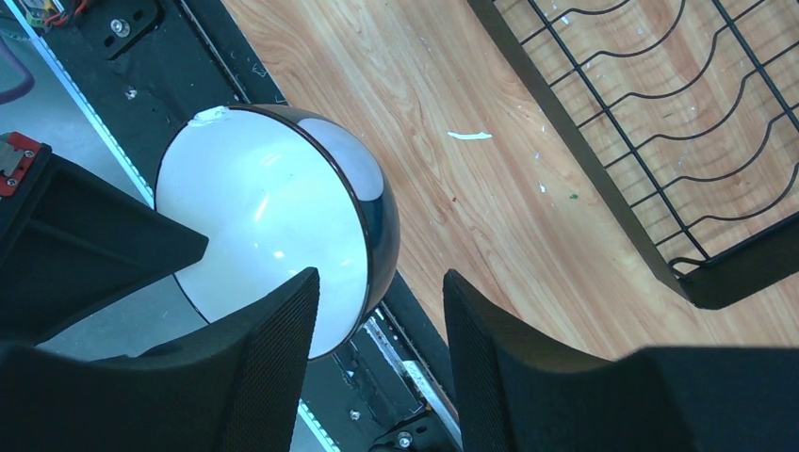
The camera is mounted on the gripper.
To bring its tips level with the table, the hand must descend 19.4 centimetres.
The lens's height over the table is 33.4 centimetres.
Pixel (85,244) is 20.2 centimetres above the table.
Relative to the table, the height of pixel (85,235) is 20.0 centimetres.
